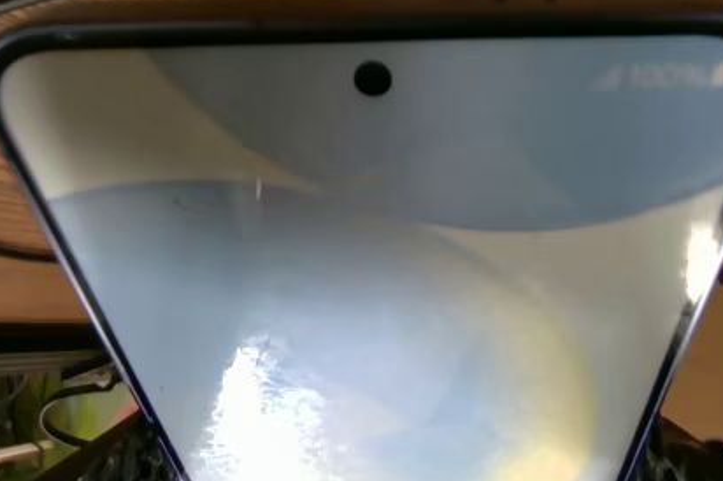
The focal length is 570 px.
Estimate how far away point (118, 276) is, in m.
0.072
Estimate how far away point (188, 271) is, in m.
0.072
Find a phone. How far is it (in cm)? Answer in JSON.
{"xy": [388, 195], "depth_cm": 6.6}
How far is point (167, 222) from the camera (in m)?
0.068
